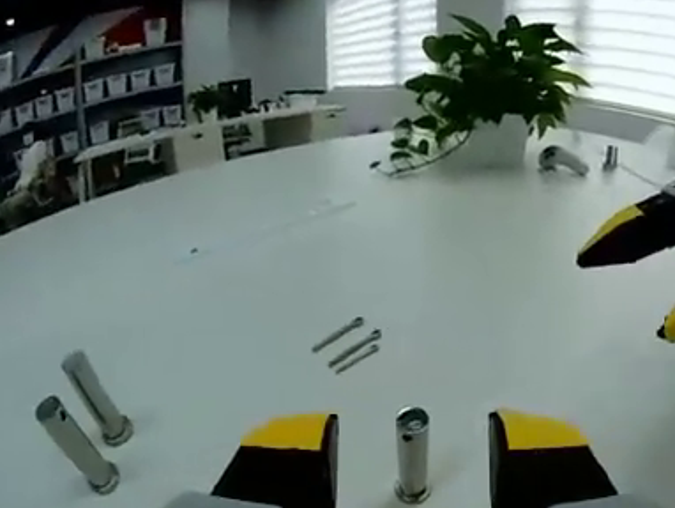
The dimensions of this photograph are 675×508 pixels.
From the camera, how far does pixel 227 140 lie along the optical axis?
402.9cm

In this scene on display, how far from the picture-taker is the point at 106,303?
361 mm

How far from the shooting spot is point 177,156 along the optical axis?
2576 mm

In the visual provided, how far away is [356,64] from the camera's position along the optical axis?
3579 mm

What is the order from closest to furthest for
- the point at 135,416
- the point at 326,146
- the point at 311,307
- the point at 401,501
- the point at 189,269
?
the point at 401,501 < the point at 135,416 < the point at 311,307 < the point at 189,269 < the point at 326,146

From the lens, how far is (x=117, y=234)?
562 millimetres

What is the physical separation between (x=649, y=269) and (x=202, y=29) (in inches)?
214.08

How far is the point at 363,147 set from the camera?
104.4 centimetres

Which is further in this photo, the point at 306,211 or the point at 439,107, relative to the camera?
the point at 439,107

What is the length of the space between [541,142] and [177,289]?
120.6cm

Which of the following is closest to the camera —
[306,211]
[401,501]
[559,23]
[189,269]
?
[401,501]

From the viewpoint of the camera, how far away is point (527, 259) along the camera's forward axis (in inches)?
14.68

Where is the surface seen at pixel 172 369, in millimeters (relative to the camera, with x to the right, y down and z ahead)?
(-133, 88, 265)

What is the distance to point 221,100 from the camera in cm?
307.5

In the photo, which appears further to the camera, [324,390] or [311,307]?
[311,307]

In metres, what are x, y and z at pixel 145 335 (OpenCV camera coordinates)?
(-0.179, 0.073, 0.307)

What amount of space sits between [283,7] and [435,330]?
17.618 feet

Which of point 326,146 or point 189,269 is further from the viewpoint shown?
point 326,146

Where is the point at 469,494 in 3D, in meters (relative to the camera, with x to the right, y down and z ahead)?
(0.061, 0.124, 0.154)

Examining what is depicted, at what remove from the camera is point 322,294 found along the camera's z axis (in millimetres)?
350

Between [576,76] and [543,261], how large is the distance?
1.676 feet

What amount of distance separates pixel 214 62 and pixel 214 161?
2657 mm

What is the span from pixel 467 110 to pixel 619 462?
70.8cm
